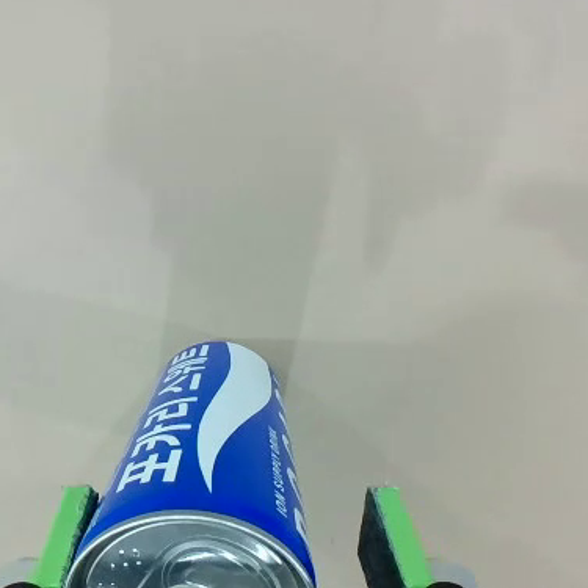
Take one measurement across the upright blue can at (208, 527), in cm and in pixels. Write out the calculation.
Real size ≈ 4.7 cm
Opposite edges: (114, 481), (316, 580)
Apparent size = sqrt((316 - 114)^2 + (580 - 481)^2) = 225 px
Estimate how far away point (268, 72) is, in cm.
19.4
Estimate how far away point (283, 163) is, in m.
0.205
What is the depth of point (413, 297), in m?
0.218
